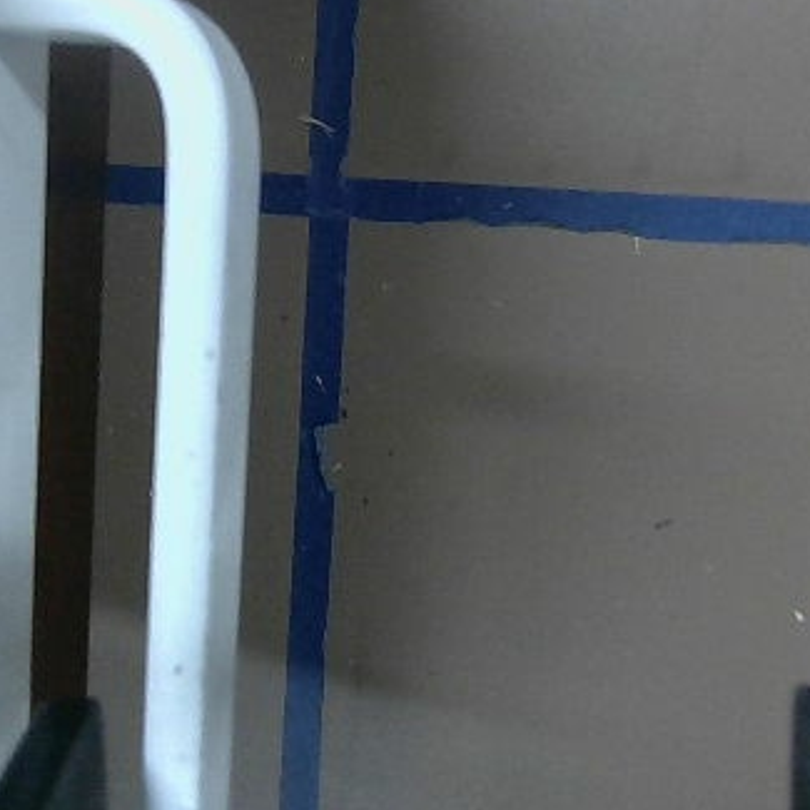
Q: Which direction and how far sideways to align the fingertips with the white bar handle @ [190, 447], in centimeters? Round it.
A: left: 3 cm
